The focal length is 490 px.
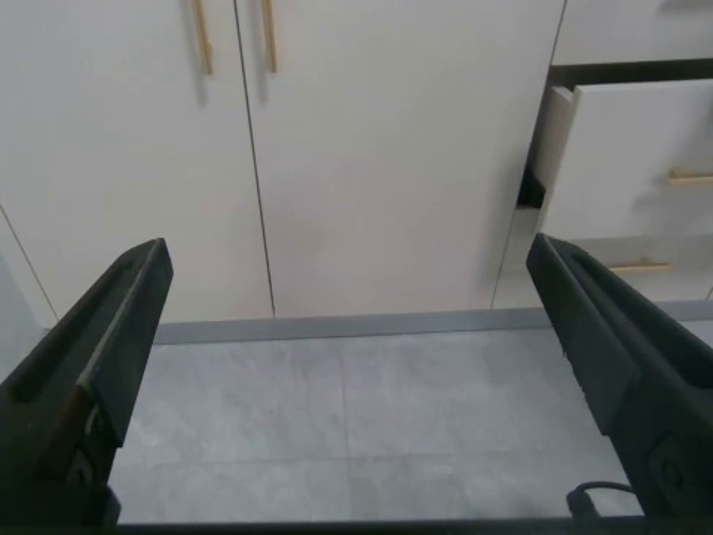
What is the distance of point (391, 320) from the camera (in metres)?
1.04

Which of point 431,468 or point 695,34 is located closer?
point 695,34

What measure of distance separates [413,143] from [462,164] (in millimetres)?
90

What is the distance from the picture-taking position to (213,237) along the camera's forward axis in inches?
31.32

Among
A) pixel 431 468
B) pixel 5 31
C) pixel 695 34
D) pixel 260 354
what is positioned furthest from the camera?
pixel 260 354

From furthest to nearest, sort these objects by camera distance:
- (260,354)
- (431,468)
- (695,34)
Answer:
(260,354)
(431,468)
(695,34)

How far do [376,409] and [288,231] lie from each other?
1.233 ft

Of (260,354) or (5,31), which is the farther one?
(260,354)

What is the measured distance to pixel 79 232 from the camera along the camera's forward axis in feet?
2.48

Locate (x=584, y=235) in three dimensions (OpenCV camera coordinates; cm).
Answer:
(36.5, -5.2, 80.5)

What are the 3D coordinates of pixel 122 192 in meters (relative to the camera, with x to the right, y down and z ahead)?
(-0.365, -0.118, 0.722)

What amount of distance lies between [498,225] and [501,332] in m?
0.32

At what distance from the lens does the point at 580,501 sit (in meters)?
0.77

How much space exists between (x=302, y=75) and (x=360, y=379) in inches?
22.98

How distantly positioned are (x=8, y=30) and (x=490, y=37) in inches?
24.35

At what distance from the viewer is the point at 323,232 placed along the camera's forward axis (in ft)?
2.68

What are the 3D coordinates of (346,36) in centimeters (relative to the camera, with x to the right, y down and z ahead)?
(-1.4, -30.0, 62.6)

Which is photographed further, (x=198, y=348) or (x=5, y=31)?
(x=198, y=348)

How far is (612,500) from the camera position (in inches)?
31.71

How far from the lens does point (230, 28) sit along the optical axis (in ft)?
1.98

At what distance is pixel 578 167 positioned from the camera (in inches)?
28.56

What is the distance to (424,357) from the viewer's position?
101.4 cm

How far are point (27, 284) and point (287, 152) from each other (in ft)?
1.74
